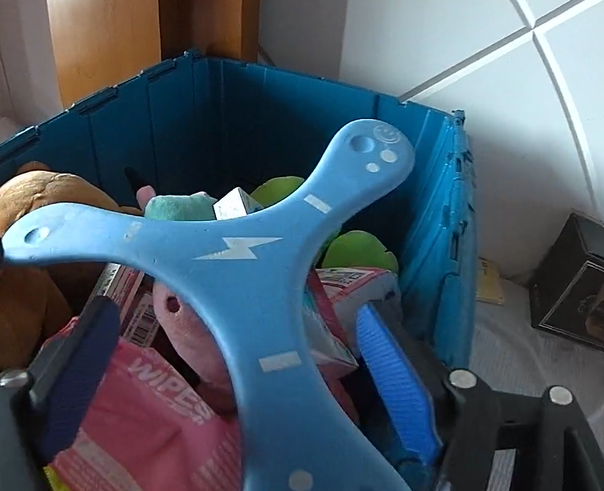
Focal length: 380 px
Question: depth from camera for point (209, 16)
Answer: Around 0.476 m.

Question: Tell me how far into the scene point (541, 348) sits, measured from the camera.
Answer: Around 0.544 m.

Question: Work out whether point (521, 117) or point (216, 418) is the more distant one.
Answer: Point (521, 117).

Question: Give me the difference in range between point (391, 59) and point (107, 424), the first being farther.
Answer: Around 0.436 m.

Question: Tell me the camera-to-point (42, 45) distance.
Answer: Around 0.776 m.

